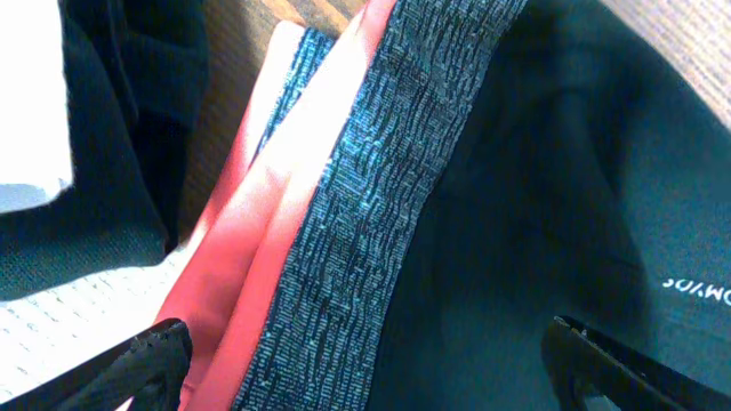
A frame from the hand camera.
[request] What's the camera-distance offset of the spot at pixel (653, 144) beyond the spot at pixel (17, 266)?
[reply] about 73 millimeters
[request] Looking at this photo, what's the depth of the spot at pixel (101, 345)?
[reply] about 123 millimeters
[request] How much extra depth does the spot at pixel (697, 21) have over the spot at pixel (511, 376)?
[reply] about 24 millimeters
